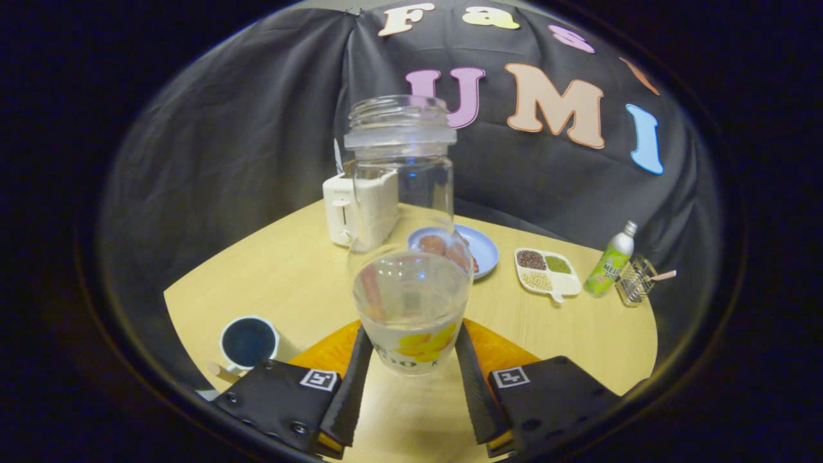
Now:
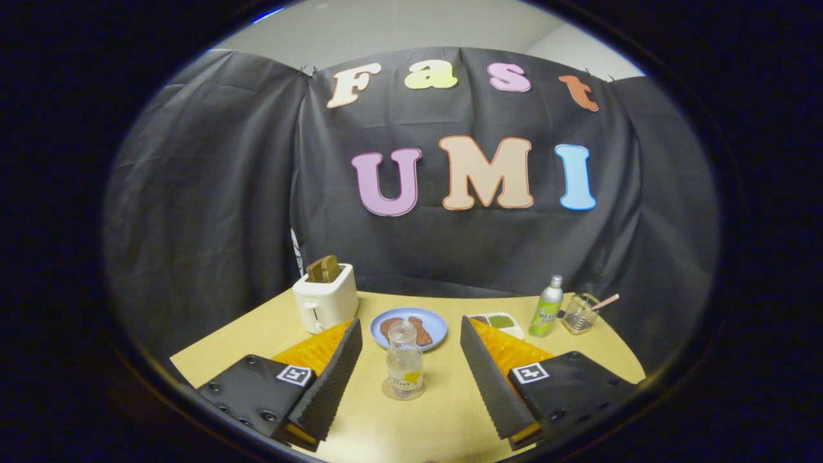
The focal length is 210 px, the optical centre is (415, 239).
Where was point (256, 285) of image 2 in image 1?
[287, 193]
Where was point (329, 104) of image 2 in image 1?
[380, 33]
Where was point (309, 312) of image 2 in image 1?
[337, 213]
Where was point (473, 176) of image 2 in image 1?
[542, 102]
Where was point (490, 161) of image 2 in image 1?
[561, 93]
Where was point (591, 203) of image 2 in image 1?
[659, 169]
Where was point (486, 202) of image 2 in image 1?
[555, 130]
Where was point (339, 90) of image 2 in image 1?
[390, 22]
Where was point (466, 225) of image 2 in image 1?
[530, 150]
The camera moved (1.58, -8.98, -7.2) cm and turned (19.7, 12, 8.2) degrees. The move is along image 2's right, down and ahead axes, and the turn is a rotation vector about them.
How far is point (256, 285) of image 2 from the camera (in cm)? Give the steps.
In image 1: (287, 193)
Lens distortion: too large to triangulate
Depth ≈ 65.2 cm
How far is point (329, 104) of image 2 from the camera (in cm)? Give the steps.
In image 1: (380, 33)
Lens distortion: too large to triangulate
Depth ≈ 75.2 cm
